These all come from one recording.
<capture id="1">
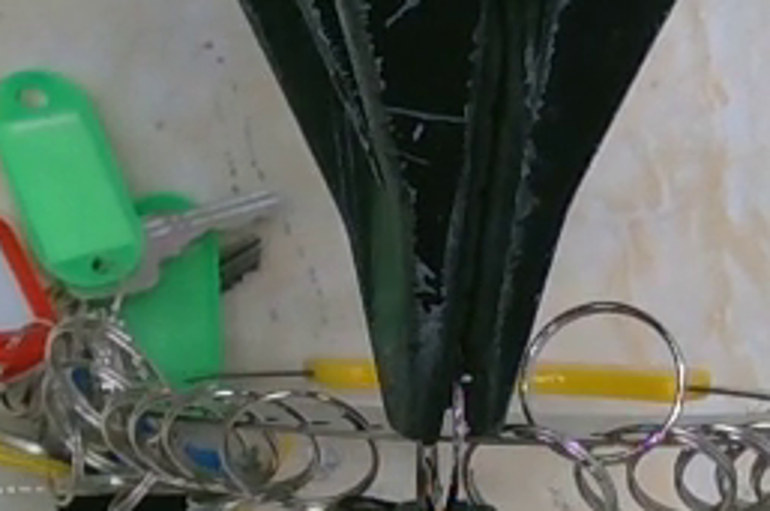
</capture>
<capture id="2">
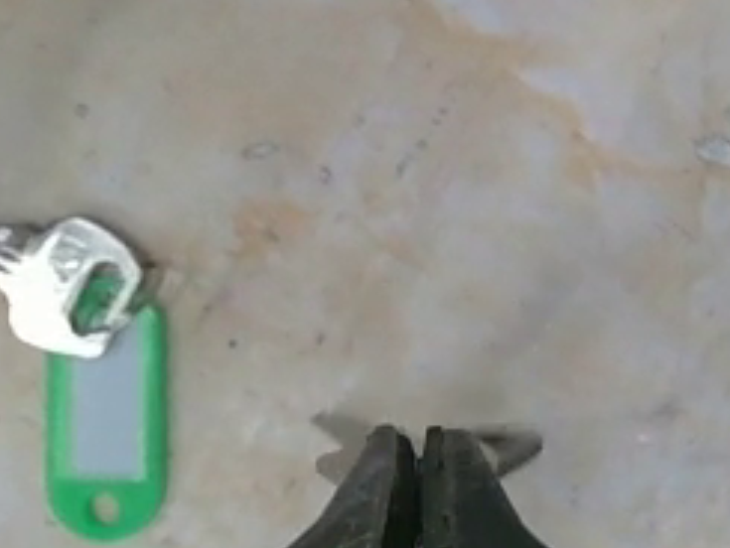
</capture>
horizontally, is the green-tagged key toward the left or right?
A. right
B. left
B
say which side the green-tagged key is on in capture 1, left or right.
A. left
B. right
A
